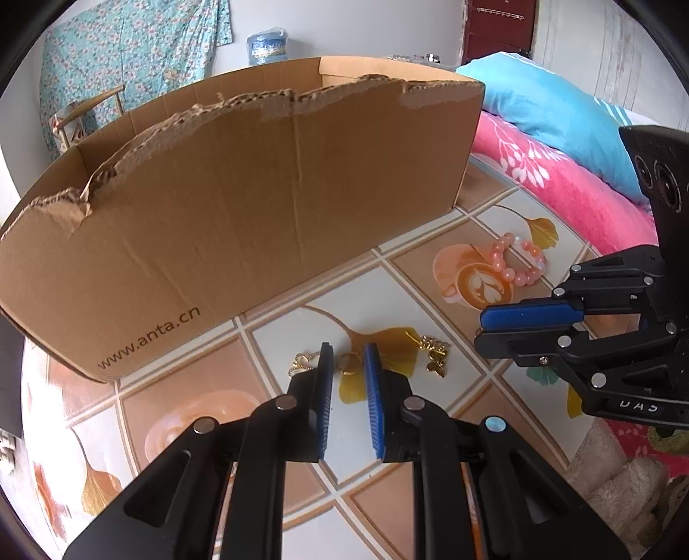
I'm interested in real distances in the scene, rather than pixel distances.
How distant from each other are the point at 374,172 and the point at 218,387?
13.4cm

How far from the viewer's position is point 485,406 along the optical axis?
0.362 ft

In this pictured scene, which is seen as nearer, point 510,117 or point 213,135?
point 213,135

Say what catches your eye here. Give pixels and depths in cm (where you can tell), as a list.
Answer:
- gold ring (342, 366)
- cardboard box (259, 224): 10.8 cm
- gold charms (435, 357): 12.8 cm

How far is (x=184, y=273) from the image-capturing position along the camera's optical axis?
0.100 m

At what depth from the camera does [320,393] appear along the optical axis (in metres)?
0.085

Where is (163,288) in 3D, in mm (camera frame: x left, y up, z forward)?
(80, 1, 97)

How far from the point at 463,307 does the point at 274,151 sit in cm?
13.0

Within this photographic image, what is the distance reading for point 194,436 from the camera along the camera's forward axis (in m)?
0.060

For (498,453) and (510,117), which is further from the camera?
(510,117)

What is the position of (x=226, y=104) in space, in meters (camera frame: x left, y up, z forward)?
(0.038, 0.059, 0.062)

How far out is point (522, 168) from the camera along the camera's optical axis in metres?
0.268

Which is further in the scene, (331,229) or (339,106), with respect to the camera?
(331,229)

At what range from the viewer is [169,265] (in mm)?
92

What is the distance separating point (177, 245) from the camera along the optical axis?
0.089 metres

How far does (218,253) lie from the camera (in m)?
0.105

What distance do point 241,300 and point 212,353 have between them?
34 millimetres

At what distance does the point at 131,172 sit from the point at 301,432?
98 millimetres
